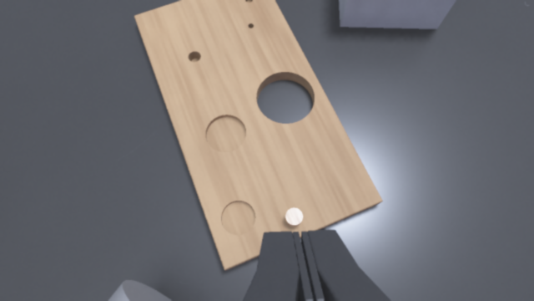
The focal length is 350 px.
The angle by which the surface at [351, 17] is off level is 90°.
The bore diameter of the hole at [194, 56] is 0.009 metres.
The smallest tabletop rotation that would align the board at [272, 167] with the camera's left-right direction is 67°.
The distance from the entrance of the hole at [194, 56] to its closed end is 0.008 metres.
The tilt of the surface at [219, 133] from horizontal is 0°.
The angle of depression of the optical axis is 70°.
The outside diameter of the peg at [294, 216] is 0.010 metres.
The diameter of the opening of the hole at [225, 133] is 0.027 metres.
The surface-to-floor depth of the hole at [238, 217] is 0.003 metres.
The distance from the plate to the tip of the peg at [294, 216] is 0.008 metres.
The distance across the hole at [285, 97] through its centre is 0.040 metres.
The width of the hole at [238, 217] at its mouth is 0.021 metres.
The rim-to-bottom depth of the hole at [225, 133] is 0.004 metres.
